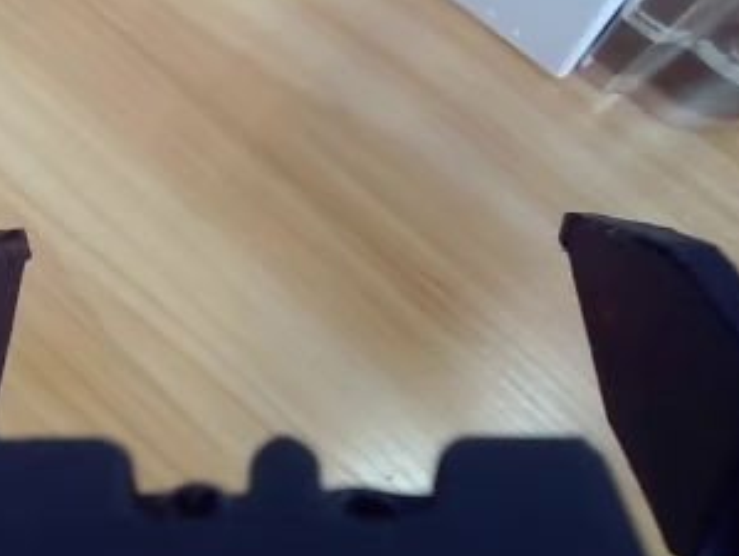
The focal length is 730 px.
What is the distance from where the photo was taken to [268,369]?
30.2 centimetres

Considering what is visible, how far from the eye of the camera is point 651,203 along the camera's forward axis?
0.938 ft

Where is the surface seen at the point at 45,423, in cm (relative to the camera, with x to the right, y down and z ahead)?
(-14.3, 6.5, 31.2)

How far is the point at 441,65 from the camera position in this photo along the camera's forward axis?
29.0 cm

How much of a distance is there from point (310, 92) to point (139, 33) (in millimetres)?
79

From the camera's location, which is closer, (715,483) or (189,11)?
(715,483)

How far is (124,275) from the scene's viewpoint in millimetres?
305

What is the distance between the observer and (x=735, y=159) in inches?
11.14

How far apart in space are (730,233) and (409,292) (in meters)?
0.118

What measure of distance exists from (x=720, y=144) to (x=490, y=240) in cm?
8.8

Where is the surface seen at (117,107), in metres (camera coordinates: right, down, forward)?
(-0.107, -0.073, 0.302)

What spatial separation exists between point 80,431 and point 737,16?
0.280m

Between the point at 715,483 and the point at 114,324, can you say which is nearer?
the point at 715,483

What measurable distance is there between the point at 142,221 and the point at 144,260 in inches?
0.67

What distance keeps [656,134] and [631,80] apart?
33 millimetres

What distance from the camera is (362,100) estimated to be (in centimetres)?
29.4

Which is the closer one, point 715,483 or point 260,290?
point 715,483

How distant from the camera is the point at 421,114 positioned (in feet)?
0.957

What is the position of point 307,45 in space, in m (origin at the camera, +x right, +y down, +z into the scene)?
(-0.025, -0.094, 0.294)

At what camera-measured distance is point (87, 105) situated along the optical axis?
0.304 m

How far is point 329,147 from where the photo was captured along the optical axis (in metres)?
0.296
